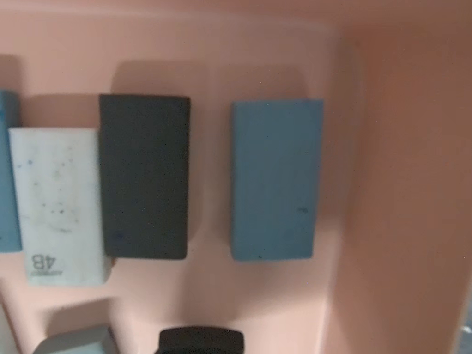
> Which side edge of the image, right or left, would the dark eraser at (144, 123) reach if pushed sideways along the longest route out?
right
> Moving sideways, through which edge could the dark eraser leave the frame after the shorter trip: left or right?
left
